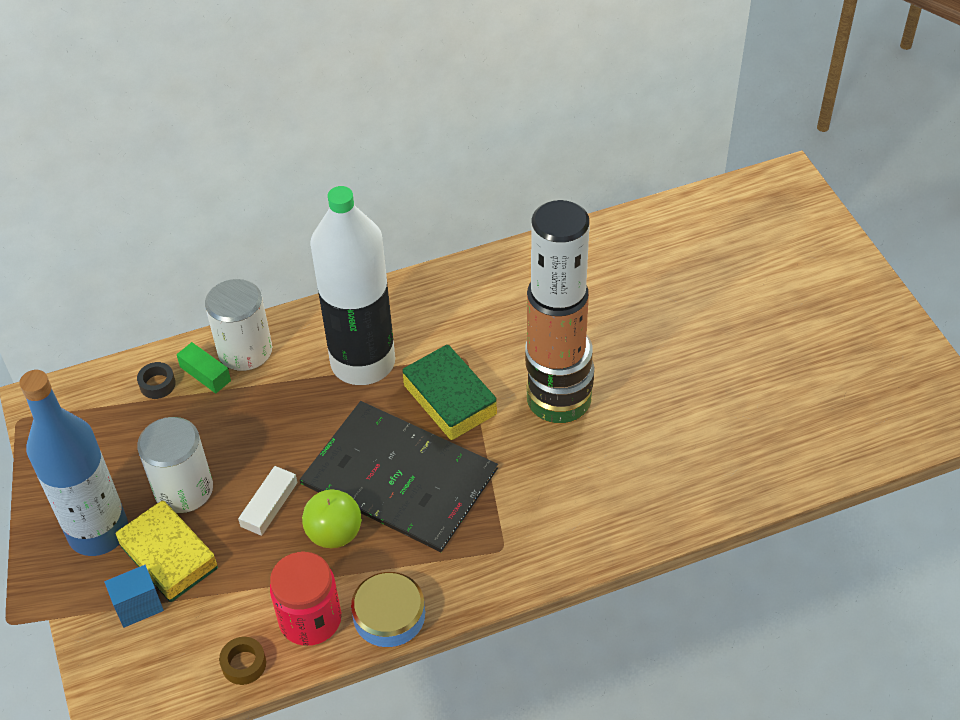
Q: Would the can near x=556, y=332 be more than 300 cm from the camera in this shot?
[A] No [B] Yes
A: A
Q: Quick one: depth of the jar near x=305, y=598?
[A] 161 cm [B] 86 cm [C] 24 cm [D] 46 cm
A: A
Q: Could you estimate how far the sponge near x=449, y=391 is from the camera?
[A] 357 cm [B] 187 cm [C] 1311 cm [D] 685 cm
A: B
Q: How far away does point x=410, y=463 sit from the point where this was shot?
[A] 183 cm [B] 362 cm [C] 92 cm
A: A
